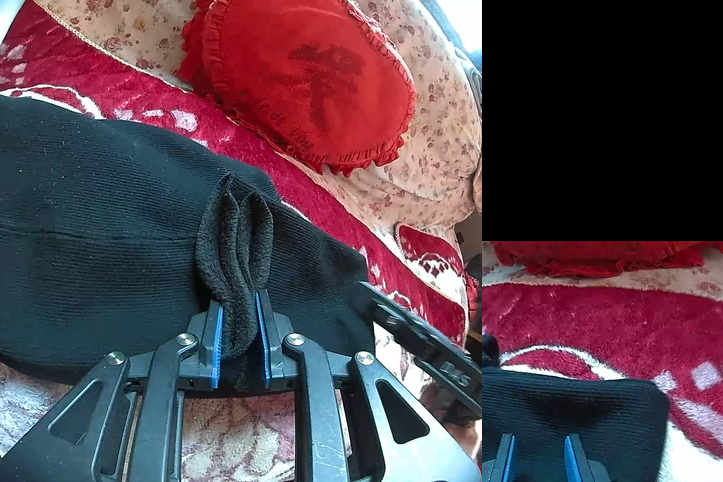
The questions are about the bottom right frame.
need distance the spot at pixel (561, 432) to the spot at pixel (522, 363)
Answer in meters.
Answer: Approximately 0.083 m
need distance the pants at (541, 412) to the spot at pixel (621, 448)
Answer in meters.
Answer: Approximately 0.048 m
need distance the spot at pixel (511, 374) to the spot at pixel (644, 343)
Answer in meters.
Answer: Approximately 0.098 m
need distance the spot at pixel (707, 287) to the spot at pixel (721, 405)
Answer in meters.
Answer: Approximately 0.154 m
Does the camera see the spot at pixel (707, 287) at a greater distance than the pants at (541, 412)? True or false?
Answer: True
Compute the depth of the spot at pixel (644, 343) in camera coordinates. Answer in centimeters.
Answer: Approximately 18.2 cm
